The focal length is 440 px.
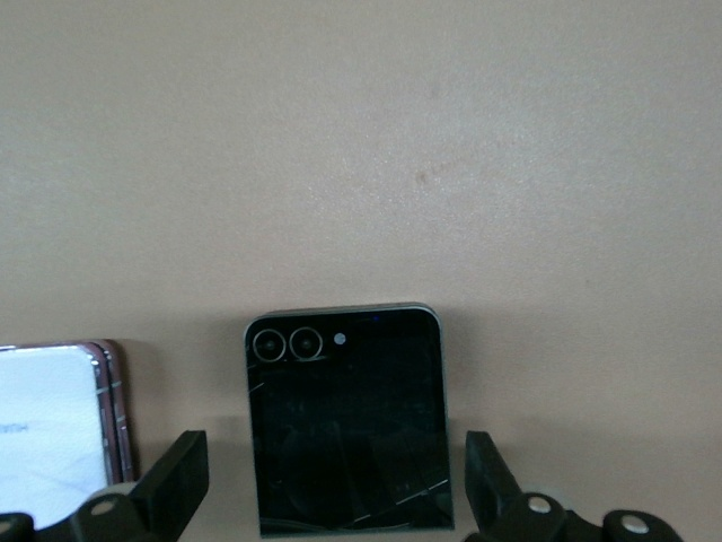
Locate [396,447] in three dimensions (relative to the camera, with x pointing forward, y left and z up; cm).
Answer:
(15.6, -1.1, -6.1)

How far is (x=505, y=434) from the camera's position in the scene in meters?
0.168

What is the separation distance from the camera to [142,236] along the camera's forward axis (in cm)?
17.1

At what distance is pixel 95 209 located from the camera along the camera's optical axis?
0.171m

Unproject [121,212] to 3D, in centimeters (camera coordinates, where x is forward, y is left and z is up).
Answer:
(17.0, 9.5, 2.5)

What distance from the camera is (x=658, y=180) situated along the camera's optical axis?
160mm

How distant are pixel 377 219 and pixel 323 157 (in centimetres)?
3.1

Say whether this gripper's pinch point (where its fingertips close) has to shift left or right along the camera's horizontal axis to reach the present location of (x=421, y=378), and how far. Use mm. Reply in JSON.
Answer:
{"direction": "right", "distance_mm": 30}

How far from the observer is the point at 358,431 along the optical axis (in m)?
0.156

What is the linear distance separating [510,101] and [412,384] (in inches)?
4.33

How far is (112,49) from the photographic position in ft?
0.549

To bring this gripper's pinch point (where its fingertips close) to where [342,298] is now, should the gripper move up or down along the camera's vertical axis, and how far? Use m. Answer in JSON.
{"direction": "up", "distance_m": 0.054}

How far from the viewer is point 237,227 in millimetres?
169

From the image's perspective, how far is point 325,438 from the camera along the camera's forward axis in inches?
6.16

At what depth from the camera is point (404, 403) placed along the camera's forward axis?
0.155m

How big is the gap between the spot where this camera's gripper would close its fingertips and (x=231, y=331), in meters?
0.059

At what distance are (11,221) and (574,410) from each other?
233 mm

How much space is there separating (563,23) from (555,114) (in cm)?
3.3

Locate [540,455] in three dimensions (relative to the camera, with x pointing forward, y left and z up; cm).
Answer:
(16.8, -6.8, -6.9)

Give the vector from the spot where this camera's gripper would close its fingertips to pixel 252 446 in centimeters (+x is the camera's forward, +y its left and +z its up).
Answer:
(0.9, 3.4, -0.6)

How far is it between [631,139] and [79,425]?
0.747 ft

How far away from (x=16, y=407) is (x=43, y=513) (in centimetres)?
4.1
